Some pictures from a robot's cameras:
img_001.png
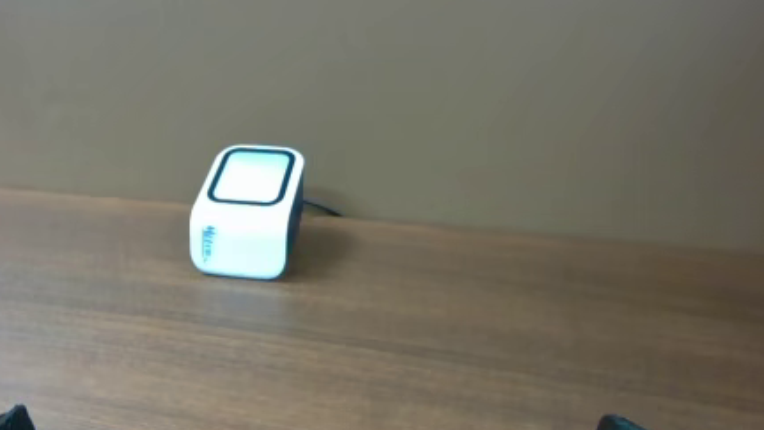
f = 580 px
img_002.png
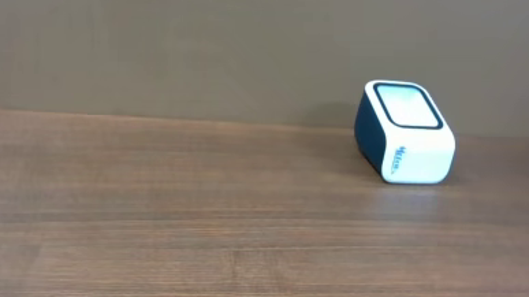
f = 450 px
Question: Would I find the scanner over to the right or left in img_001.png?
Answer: left

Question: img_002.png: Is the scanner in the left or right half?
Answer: right

